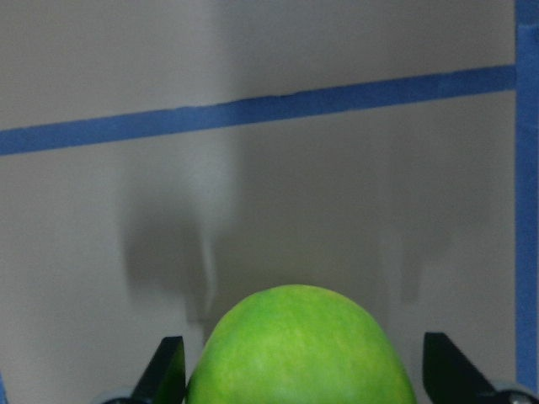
What about the green apple at (295, 344), within 0.039m of the jaw tips?
Answer:
Yes.
